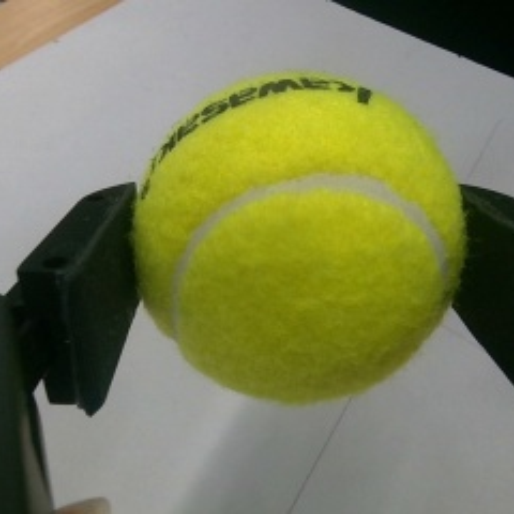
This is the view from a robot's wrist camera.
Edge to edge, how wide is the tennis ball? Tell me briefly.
The breadth of the tennis ball is about 5.3 cm.
